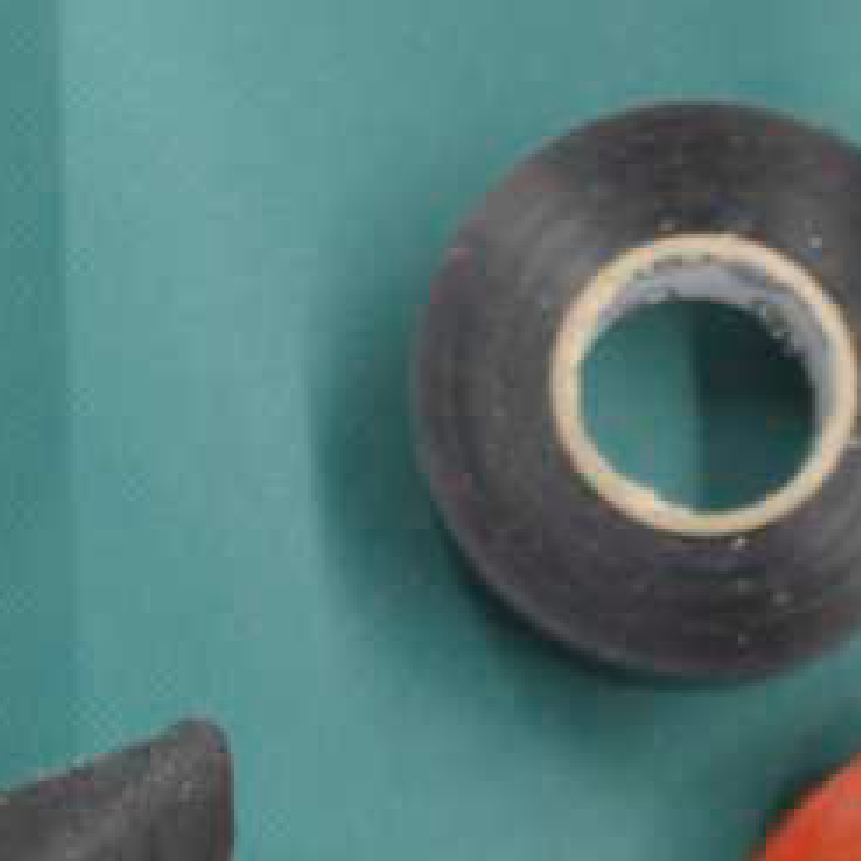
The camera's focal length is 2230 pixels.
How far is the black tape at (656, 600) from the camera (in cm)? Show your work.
Real size ~ 6.9 cm
Edge pixels: (701, 106), (701, 677)
Size in pixels = 677 - 106 = 571 px
Depth = focal length * real size / size in pixels = 2230 * 6.9 / 571 = 26.9 cm
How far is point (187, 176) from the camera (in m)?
0.283
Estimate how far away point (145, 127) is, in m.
0.284
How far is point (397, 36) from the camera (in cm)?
28.7
